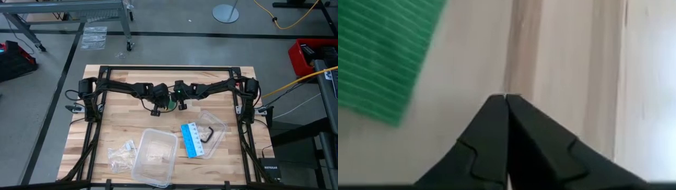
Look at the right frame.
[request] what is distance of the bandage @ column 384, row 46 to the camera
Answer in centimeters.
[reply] Roughly 11.3 cm.
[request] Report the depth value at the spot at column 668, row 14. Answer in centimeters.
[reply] Maybe 18.8 cm.
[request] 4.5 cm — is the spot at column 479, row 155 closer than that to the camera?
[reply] no
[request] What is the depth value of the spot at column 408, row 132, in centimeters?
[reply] It's about 11.8 cm away.
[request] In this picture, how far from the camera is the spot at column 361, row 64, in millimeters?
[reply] 109 mm.
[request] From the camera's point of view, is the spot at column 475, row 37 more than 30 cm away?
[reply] no
